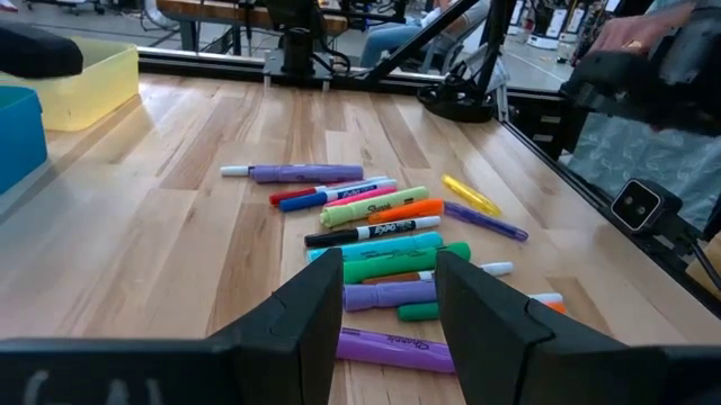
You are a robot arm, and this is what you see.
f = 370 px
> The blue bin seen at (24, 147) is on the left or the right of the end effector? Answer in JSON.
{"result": "left"}
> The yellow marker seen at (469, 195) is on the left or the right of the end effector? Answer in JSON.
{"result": "right"}
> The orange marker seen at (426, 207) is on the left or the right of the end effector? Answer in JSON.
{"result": "right"}
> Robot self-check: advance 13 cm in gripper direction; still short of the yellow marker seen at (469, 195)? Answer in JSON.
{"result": true}
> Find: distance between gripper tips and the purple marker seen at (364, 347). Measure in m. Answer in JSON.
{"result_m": 0.138}
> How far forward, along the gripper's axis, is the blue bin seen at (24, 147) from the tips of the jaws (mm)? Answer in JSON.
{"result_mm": 248}
